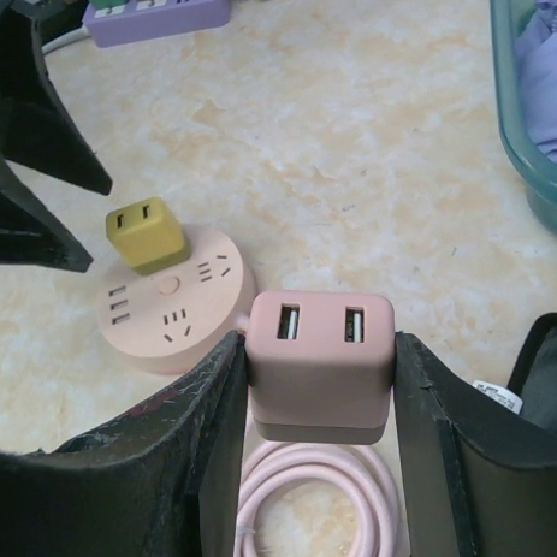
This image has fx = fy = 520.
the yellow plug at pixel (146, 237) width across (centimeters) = 4.3
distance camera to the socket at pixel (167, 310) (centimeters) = 35.0
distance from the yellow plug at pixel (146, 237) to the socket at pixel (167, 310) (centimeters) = 5.1
